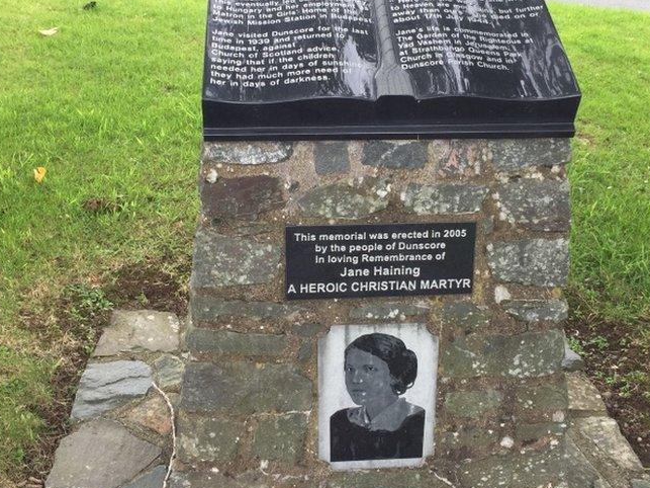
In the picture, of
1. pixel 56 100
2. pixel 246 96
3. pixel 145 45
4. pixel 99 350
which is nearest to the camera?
pixel 246 96

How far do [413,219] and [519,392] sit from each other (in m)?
0.67

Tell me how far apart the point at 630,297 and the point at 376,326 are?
6.37ft

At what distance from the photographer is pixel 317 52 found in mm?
2392

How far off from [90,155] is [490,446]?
10.3 ft

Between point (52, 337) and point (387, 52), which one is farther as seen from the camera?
point (52, 337)

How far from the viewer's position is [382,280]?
2.48 meters

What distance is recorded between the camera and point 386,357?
2563mm

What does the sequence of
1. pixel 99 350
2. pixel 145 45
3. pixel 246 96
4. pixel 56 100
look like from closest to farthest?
pixel 246 96 → pixel 99 350 → pixel 56 100 → pixel 145 45

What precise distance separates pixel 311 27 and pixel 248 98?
0.34 meters

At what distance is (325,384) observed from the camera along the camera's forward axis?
8.44 ft

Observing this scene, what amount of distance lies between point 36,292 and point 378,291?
1.99 meters

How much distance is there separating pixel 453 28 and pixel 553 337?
3.29 ft

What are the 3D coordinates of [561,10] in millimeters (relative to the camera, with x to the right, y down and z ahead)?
(2322, -2288, 8032)

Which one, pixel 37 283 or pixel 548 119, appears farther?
pixel 37 283

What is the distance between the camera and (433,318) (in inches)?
99.9

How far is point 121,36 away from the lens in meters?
6.57

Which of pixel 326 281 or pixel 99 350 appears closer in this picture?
pixel 326 281

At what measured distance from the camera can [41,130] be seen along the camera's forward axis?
199 inches

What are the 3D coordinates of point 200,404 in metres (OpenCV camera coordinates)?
(-0.38, 0.49, 2.55)

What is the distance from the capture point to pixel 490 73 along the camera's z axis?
237 centimetres

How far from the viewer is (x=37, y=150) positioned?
4.84 metres

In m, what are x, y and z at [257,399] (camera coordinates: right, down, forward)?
(-0.21, 0.47, 2.55)
